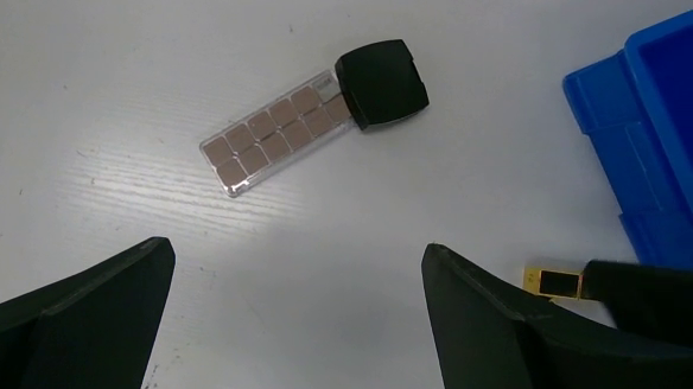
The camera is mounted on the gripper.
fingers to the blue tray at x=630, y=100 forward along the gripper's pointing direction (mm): 204
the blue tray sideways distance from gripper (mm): 248 to the right
